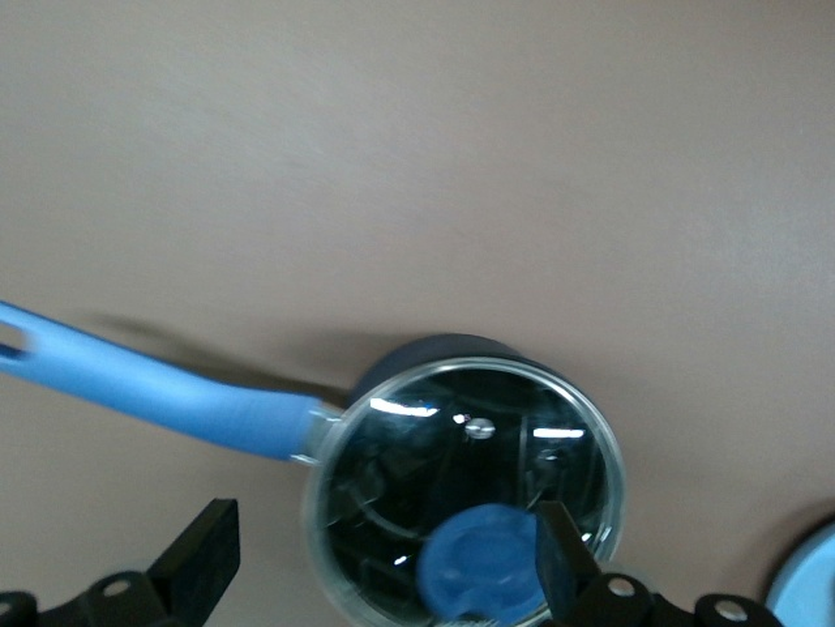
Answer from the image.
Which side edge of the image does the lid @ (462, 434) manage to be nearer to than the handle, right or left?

Right.

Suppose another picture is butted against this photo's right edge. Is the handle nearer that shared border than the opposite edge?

No.

